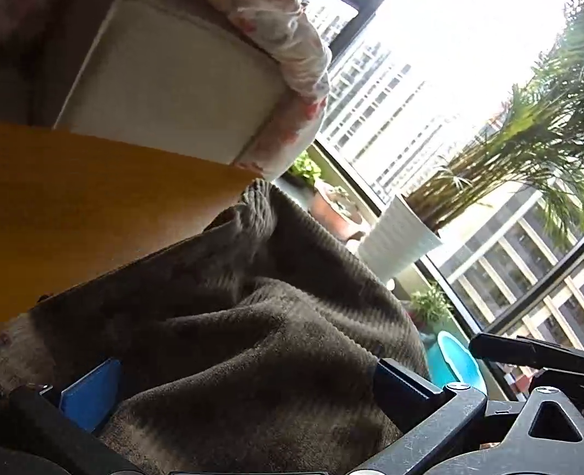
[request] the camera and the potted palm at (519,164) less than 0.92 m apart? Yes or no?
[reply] no
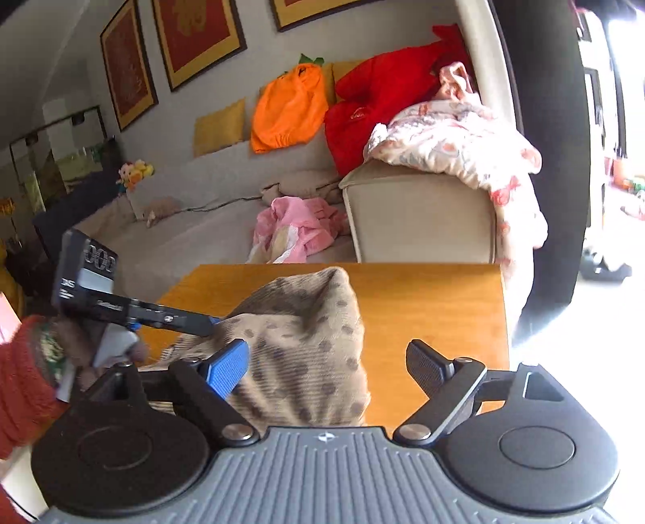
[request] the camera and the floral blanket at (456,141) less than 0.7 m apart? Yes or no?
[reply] yes
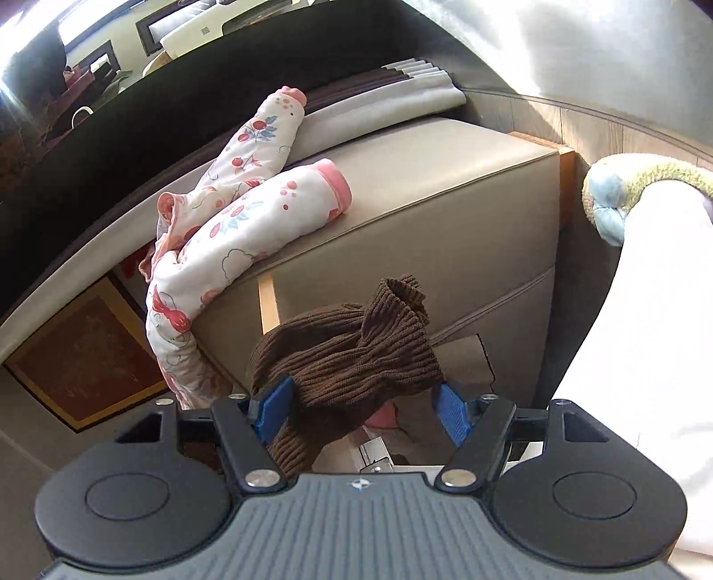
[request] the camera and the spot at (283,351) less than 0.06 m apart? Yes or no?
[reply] no
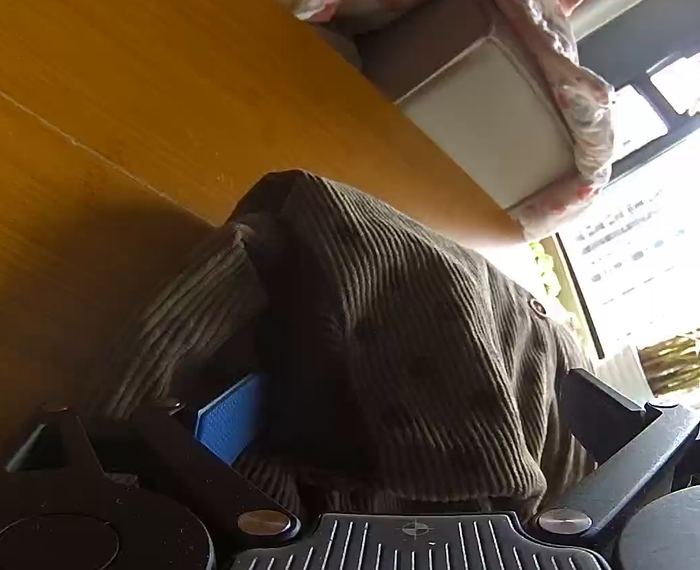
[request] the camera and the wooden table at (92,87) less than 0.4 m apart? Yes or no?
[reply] yes
